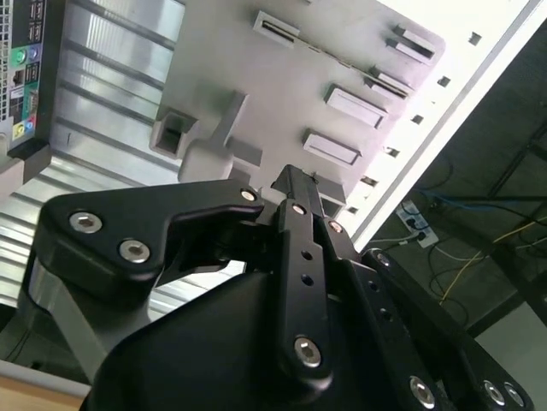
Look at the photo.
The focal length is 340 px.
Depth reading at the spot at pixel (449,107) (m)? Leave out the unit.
0.33
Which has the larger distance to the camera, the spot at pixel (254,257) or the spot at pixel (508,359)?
spot at pixel (508,359)
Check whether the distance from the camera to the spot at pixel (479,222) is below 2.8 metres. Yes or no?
yes
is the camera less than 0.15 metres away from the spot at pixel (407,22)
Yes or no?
no
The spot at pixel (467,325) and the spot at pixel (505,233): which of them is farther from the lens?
spot at pixel (467,325)
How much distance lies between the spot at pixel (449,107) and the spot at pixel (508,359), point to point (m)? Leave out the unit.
1.71
